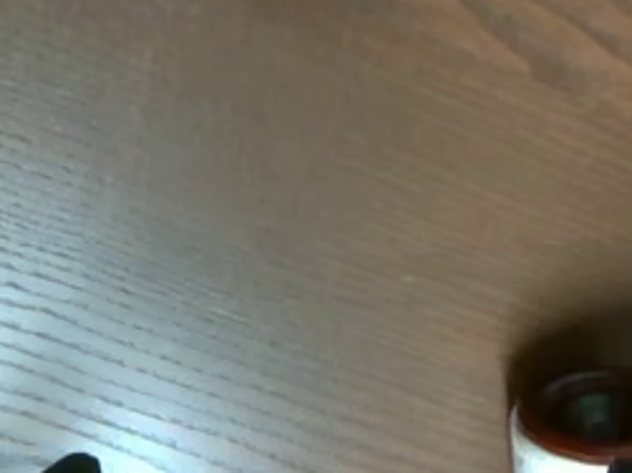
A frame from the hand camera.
Input: Give me the range from the camera to the point at (89, 295).
Output: Approximately 27.8 cm
Input: Checking: how far is the point at (363, 84) from my camera right now?
Output: Approximately 27.7 cm
Input: Range to the point at (122, 283)?
Output: Approximately 27.9 cm
Input: What's the 3D distance the point at (522, 49) to the point at (260, 96)?
Output: Approximately 9.4 cm
Input: Give the depth of the point at (260, 96) relative to the camera.
Output: Approximately 27.2 cm
Input: For this image, determine the depth of the point at (547, 265).
Output: Approximately 30.6 cm
